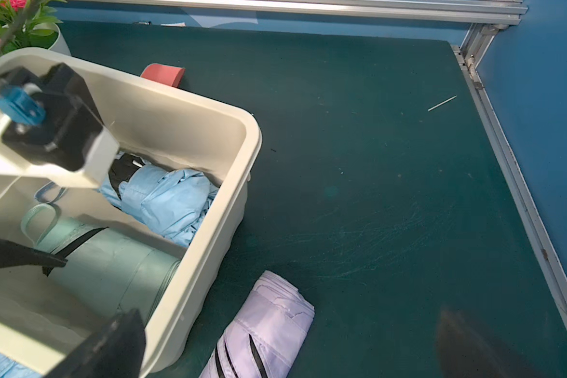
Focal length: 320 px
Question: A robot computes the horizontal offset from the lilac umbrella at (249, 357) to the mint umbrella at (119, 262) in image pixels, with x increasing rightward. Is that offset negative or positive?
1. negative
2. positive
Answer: 1

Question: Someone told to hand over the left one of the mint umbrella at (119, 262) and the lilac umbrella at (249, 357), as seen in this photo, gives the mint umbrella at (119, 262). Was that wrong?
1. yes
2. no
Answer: 2

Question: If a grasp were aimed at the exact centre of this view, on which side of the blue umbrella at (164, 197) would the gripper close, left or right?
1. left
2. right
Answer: 2

